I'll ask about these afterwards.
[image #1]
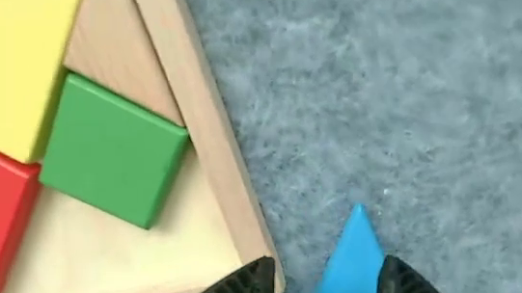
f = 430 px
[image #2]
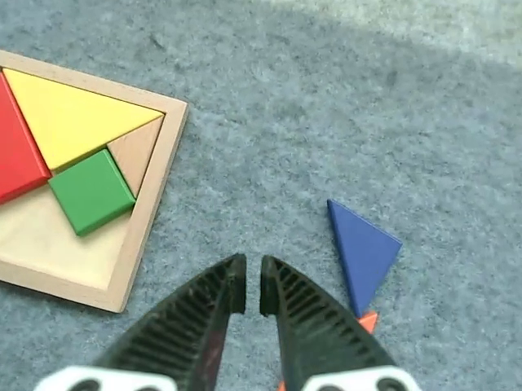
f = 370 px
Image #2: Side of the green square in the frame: left.
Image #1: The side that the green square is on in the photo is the left.
